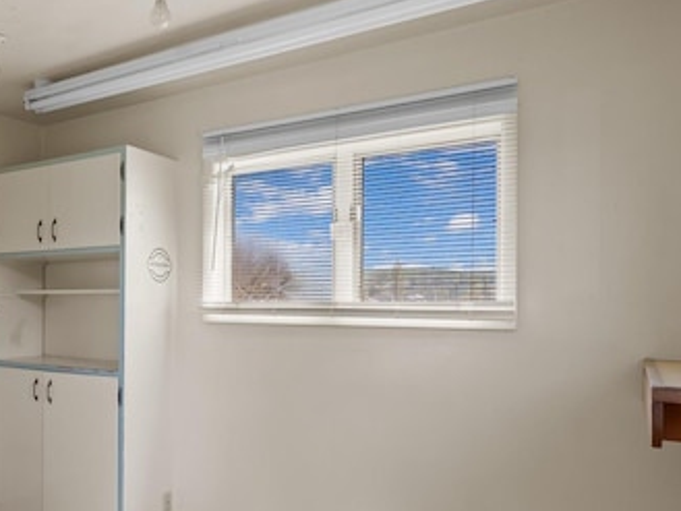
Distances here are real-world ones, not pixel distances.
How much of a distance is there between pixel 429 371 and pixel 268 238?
108cm

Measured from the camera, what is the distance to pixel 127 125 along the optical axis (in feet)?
12.6

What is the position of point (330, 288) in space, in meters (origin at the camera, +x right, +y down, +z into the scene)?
(-0.07, 0.17, 3.25)

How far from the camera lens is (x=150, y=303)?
3.39 meters

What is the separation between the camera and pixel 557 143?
285cm

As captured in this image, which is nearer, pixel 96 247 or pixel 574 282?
pixel 574 282

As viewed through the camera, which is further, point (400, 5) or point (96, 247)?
point (96, 247)

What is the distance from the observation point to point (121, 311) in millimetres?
3214

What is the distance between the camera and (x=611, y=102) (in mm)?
2786

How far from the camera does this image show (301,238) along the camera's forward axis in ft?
11.0

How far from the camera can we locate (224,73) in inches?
134

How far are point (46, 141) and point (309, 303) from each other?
228cm

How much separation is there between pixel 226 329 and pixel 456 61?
67.6 inches

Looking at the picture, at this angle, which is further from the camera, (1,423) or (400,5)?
(1,423)

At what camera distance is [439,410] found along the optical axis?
2.95 meters

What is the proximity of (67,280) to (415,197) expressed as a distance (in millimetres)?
2264

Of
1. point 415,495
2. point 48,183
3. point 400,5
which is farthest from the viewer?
point 48,183

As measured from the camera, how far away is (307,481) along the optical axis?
320cm

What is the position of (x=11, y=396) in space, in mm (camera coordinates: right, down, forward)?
(-1949, 835, 3515)

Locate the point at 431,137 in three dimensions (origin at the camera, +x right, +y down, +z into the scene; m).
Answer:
(0.39, -0.53, 3.11)

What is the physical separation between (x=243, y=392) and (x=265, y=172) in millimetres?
1178

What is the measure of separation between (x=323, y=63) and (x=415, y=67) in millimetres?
475

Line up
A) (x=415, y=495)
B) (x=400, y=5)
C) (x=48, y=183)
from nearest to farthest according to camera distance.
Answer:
1. (x=400, y=5)
2. (x=415, y=495)
3. (x=48, y=183)
